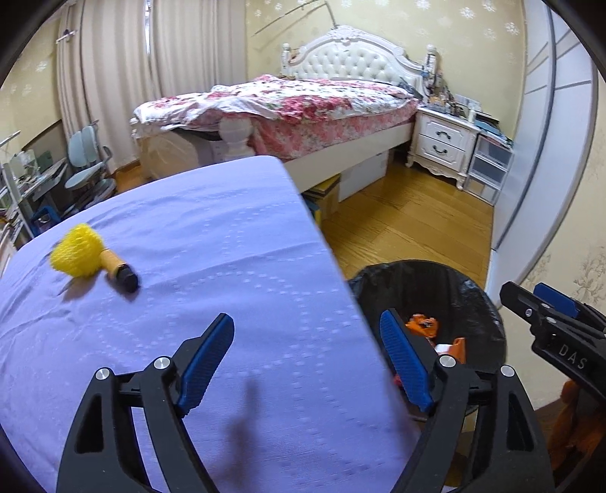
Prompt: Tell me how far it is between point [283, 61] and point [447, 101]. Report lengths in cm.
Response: around 211.2 centimeters

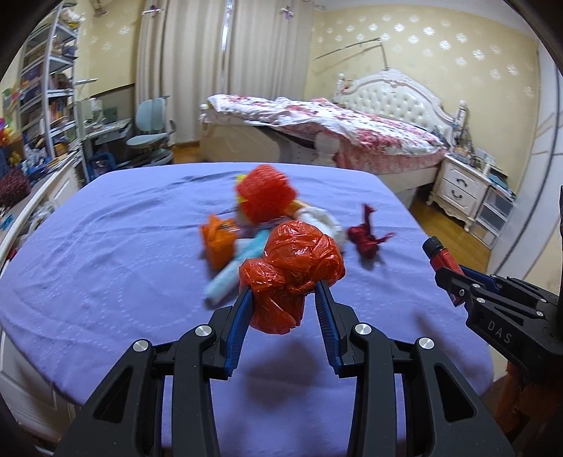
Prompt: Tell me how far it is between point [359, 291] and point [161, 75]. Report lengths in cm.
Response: around 295.3 centimeters

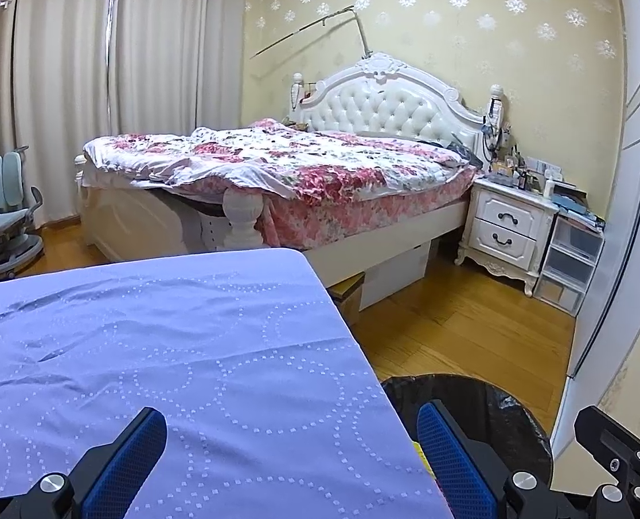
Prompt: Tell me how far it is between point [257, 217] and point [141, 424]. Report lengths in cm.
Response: around 74.1 centimeters

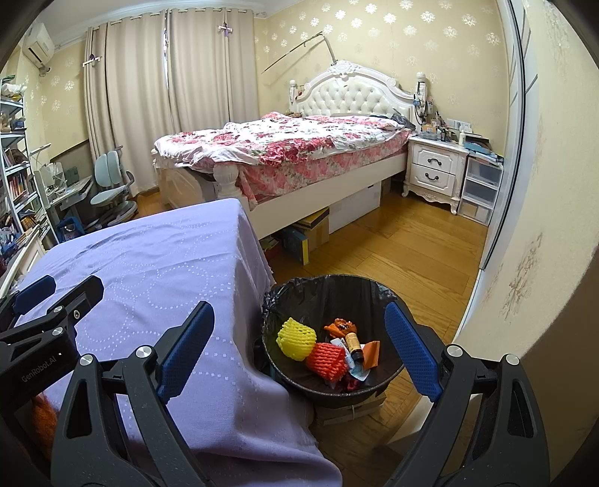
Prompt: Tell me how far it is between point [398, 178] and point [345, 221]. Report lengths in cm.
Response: around 89.8 centimeters

